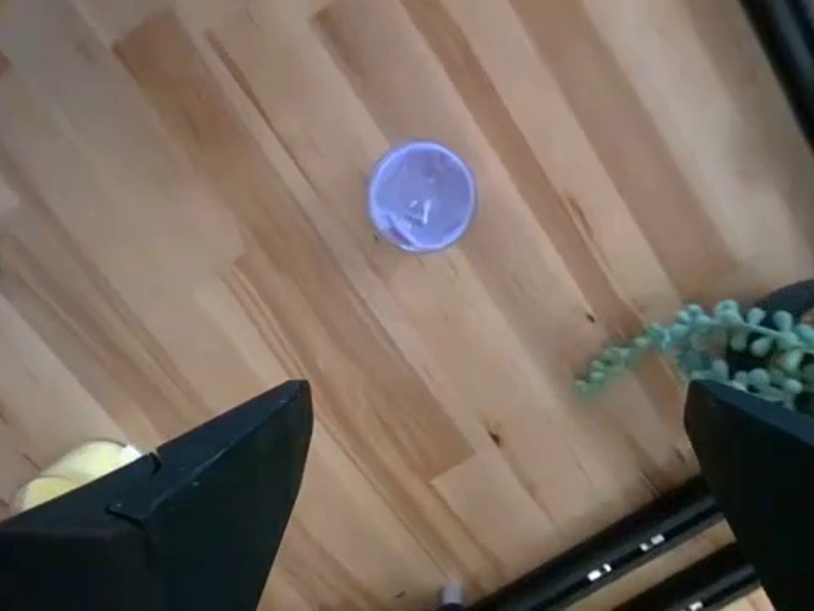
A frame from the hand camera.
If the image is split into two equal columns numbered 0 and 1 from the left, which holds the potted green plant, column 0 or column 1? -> Column 1.
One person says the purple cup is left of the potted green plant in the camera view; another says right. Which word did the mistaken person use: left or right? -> Right.
